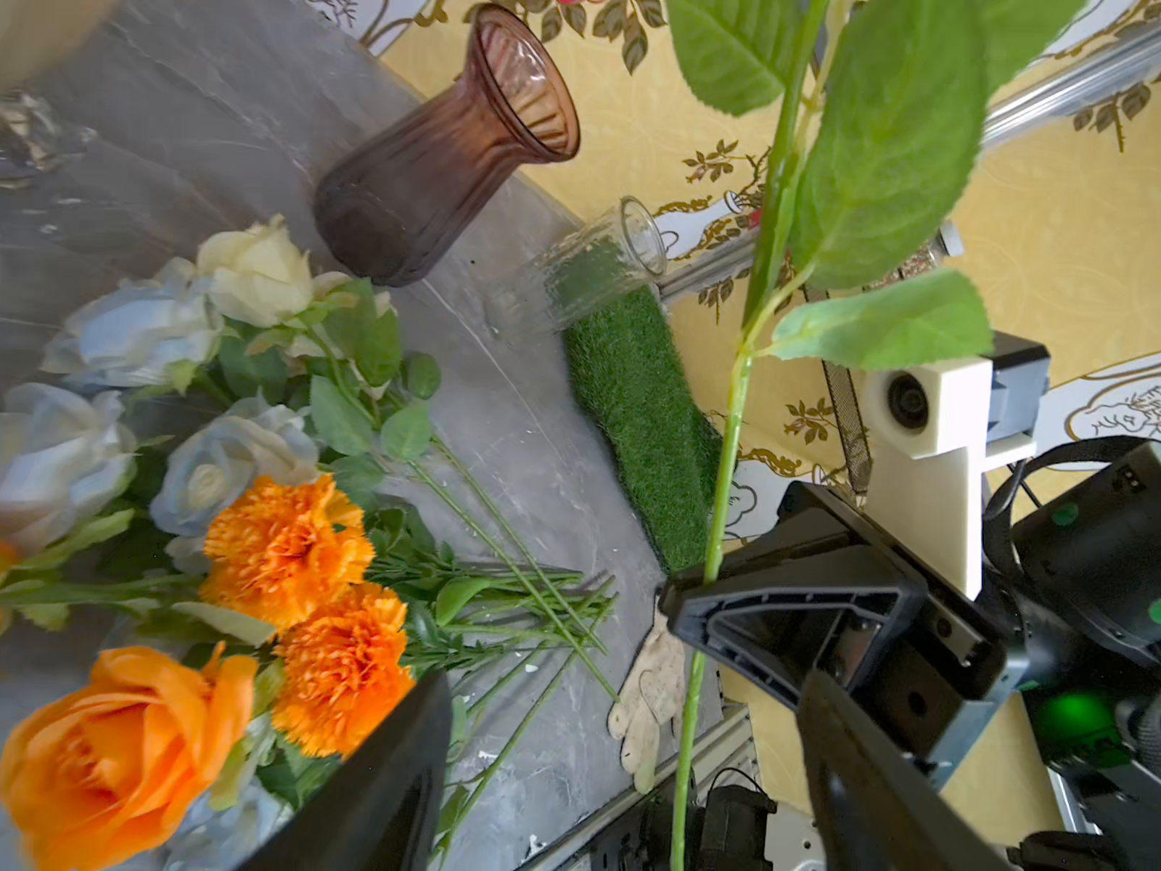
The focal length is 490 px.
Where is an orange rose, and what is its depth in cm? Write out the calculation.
Position in the image: (109, 763)
Edges: (81, 690), (186, 810)
Apparent span = √((186 − 81)² + (810 − 690)²) = 159 px
True span ≈ 5.6 cm
Depth = focal length × true span ÷ apparent span = 490 × 5.6 ÷ 159 = 17.3 cm
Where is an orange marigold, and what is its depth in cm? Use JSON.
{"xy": [341, 651], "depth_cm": 23.0}
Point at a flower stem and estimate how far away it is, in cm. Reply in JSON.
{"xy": [506, 521], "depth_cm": 47.0}
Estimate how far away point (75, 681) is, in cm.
24.1
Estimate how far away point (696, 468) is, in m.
0.838
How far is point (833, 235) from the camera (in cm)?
11.3
